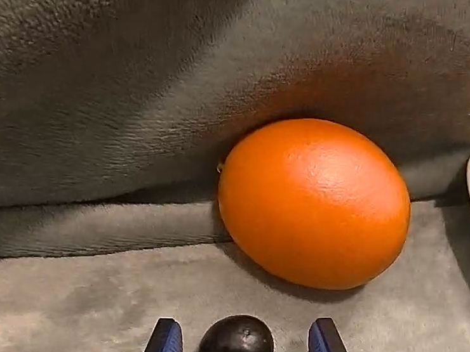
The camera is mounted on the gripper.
Question: To widen the gap between the dark round fruit at column 237, row 346 and the orange at column 311, row 200 by moving only the dark round fruit at column 237, row 346, should it be shoved right or left in the image?
Answer: left

Question: Were the photo printed and hung upside down on a wall, which of the dark round fruit at column 237, row 346 or the orange at column 311, row 200 would be seen nearer the floor?
Answer: the orange

Question: In a largest-first ranking, would it be wrong to place the orange at column 311, row 200 ahead of the dark round fruit at column 237, row 346?
Answer: no

Question: In a horizontally flipped copy of this photo, which side would the dark round fruit at column 237, row 346 be on compared with the orange at column 311, row 200, right or left?
Answer: right

Question: If a label said the orange at column 311, row 200 is shorter than the dark round fruit at column 237, row 346, would the label be inaccurate?
Answer: yes

